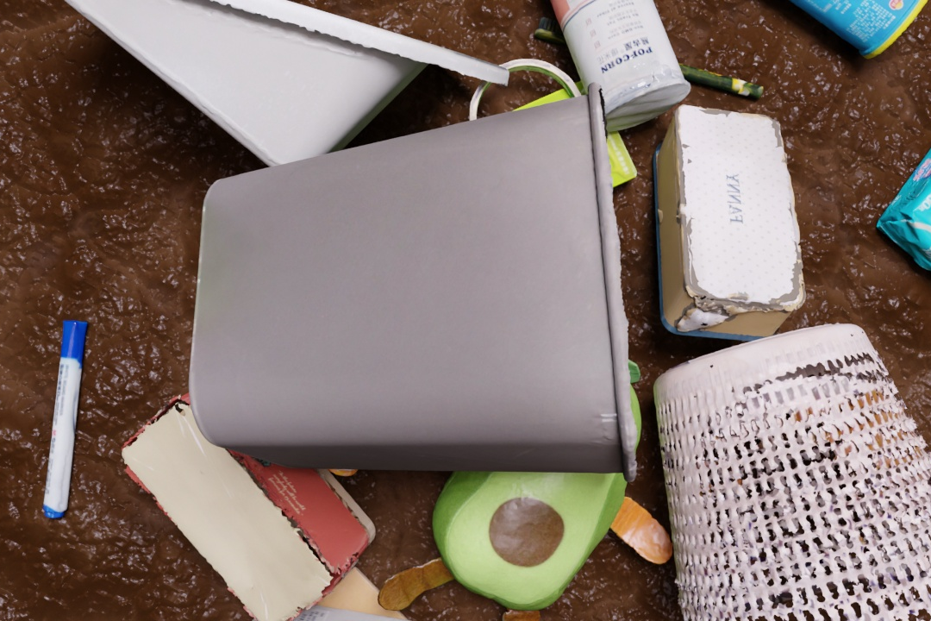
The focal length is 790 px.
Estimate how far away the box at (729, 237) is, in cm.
56.9
